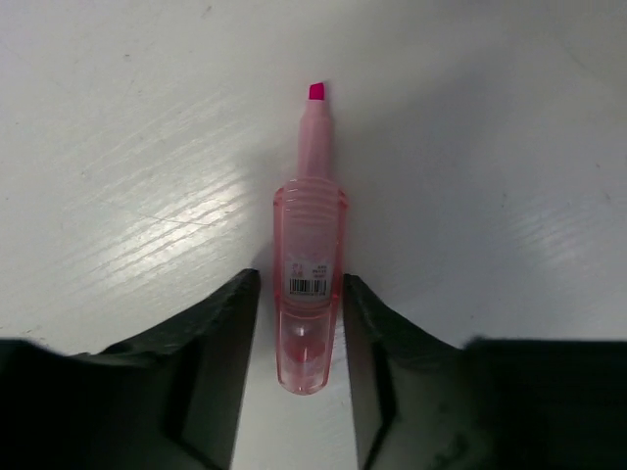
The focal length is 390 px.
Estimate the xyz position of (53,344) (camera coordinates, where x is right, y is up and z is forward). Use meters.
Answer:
(-0.110, -0.045, 0.161)

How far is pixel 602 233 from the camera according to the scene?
145mm

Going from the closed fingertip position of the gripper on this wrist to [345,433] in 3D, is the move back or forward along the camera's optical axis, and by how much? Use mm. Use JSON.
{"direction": "forward", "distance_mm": 20}

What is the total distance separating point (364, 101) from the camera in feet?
0.441

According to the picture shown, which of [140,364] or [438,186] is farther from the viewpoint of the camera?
[438,186]

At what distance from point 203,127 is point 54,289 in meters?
0.091

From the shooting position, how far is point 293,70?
132 millimetres

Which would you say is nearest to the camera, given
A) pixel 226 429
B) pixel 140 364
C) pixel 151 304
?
pixel 140 364

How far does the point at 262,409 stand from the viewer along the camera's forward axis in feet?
0.548

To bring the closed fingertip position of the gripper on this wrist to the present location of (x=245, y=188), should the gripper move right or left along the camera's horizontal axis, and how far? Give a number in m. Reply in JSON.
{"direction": "left", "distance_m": 0.019}

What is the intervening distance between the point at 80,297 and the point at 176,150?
73mm

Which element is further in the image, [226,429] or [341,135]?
[341,135]

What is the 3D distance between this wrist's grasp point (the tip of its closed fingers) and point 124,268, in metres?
0.069

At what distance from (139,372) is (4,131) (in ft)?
0.455

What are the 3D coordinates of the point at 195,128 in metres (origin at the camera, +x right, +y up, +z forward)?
(-0.042, 0.039, 0.138)

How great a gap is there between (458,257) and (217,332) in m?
0.099

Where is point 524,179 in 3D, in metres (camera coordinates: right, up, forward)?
(0.078, 0.022, 0.140)

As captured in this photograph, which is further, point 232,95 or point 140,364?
point 232,95

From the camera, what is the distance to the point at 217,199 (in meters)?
0.144

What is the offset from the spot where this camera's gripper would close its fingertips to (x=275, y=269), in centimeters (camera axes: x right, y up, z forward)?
(-0.8, 0.5, -0.3)

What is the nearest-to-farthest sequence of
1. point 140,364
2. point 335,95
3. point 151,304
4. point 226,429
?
point 140,364 < point 226,429 < point 335,95 < point 151,304

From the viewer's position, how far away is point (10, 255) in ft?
0.496

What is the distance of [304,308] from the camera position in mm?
139

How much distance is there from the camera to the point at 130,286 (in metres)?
0.153

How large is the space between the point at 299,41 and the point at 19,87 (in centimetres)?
10.1

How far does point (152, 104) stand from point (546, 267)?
0.160 m

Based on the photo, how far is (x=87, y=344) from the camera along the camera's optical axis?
16.0 cm
